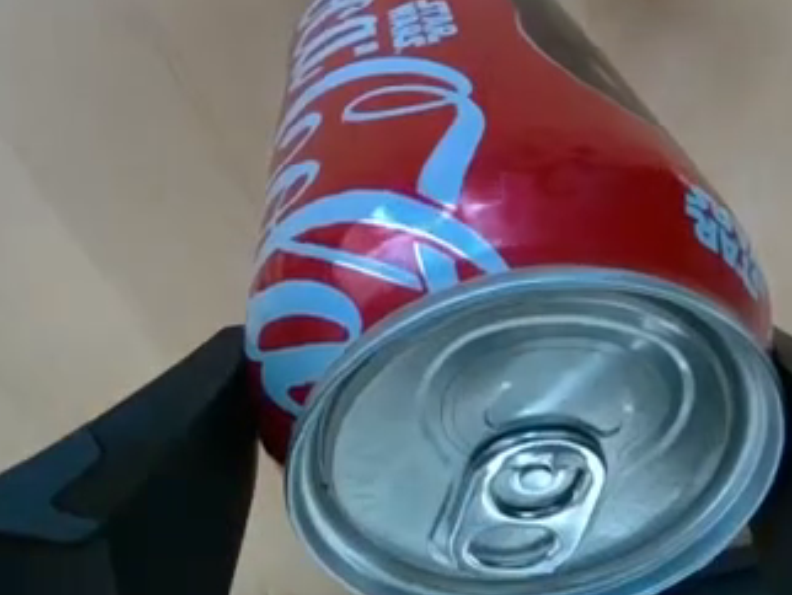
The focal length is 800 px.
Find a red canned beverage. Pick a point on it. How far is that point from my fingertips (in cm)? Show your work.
Where the fingertips would meet: pixel (464, 361), depth ≈ 11.0 cm
Red canned beverage: pixel (512, 311), depth ≈ 7.8 cm
Forward = object depth − fingertip depth = 7.8 − 11.0 = -3.2 cm
Right of the fingertips ≈ 0.2 cm
Down from the fingertips ≈ -1.0 cm
Straight-line distance = √(forward² + right² + down²) = √((-3.2)² + 0.2² + (-1.0)²) = 3.4 cm
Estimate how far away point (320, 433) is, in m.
0.08
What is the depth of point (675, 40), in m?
0.19
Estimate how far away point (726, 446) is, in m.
0.09
